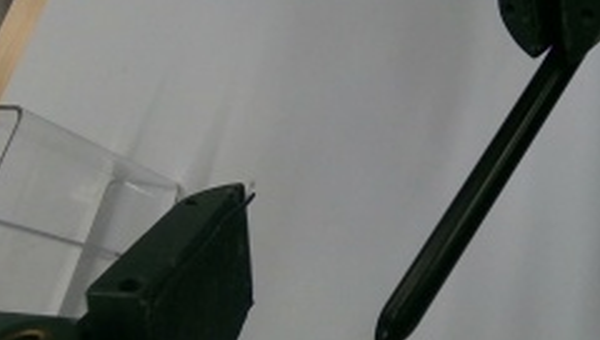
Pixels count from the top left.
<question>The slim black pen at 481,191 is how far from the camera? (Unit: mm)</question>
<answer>108 mm</answer>
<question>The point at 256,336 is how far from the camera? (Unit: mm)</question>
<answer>233 mm</answer>
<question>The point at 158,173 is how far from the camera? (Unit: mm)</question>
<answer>281 mm</answer>
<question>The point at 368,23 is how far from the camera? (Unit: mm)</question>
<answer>264 mm</answer>
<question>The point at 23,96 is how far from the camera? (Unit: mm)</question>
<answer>408 mm</answer>
